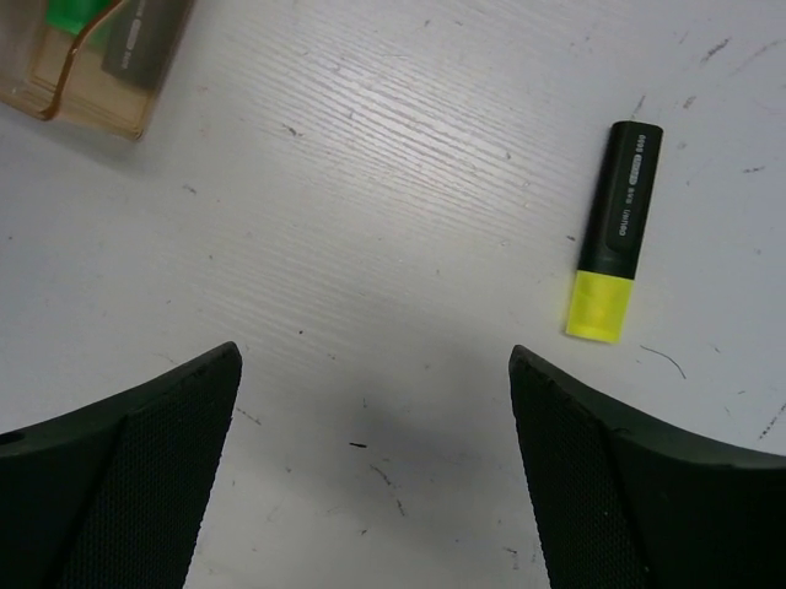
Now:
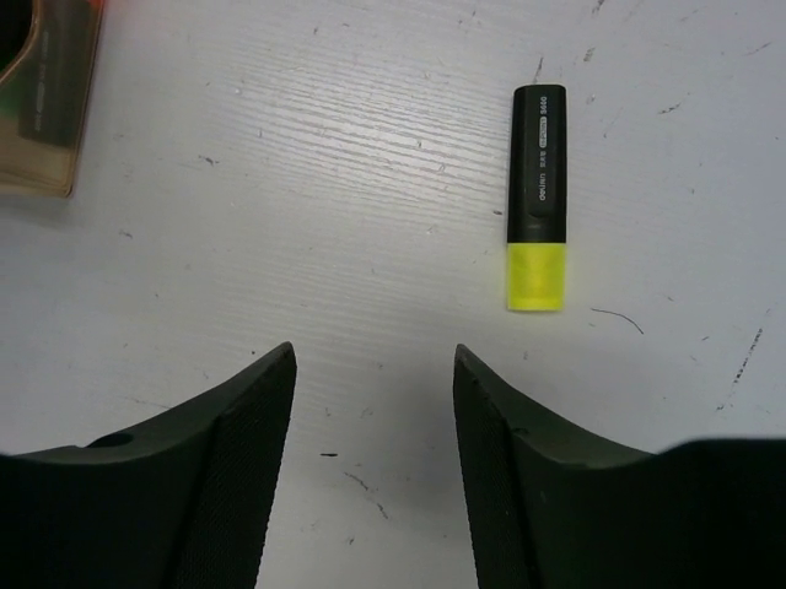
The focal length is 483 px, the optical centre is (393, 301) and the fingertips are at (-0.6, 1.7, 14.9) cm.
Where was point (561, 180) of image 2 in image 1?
[642, 219]
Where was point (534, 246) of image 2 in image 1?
[604, 277]
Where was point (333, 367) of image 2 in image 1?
[379, 359]
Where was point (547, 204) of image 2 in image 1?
[625, 240]
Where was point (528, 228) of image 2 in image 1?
[602, 260]
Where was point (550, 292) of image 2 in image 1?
[609, 324]
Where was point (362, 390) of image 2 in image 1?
[405, 387]
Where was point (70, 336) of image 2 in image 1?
[111, 283]
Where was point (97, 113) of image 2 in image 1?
[183, 61]
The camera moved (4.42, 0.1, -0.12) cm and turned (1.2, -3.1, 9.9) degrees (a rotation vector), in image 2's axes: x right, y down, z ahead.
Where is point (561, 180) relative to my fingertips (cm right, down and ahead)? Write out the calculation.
In image 1: (642, 219)
Lens distortion: small
Without the rotation = (642, 219) rotated by (-1.2, 3.1, -9.9) degrees = (657, 182)
Disparity in x = 657 - 561 = 96 px
Pixels from centre = 657 - 393 = 264 px
Depth = (focal length * move right - pixels from centre * move ahead) / disparity = (483 * 4.42 - 264 * (-0.12)) / 96 = (2134.86 - (-31.68)) / 96 = 2166.54 / 96 = 22.6 cm
Right of the camera = (x - centre x) * depth / focal length = (561 - 393) * 22.6 / 483 = 7.9 cm
Down from the camera = (y - centre y) * depth / focal length = (180 - 301) * 22.6 / 483 = -5.7 cm
From the fingertips = (right, down, depth) - fingertips = (7.9, -5.7, 22.6) - (-0.6, 1.7, 14.9) = (8.5, -7.4, 7.7) cm
Between the fingers? no
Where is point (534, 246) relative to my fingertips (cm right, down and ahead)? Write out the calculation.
In image 1: (604, 277)
Lens distortion: small
Without the rotation = (604, 277) rotated by (-1.2, 3.1, -9.9) degrees = (629, 248)
Disparity in x = 629 - 534 = 95 px
Pixels from centre = 629 - 393 = 236 px
Depth = (focal length * move right - pixels from centre * move ahead) / disparity = (483 * 4.42 - 236 * (-0.12)) / 95 = (2134.86 - (-28.32)) / 95 = 2163.18 / 95 = 22.8 cm
Right of the camera = (x - centre x) * depth / focal length = (534 - 393) * 22.8 / 483 = 6.7 cm
Down from the camera = (y - centre y) * depth / focal length = (246 - 301) * 22.8 / 483 = -2.6 cm
From the fingertips = (right, down, depth) - fingertips = (6.7, -2.6, 22.8) - (-0.6, 1.7, 14.9) = (7.3, -4.3, 7.9) cm
Between the fingers? no
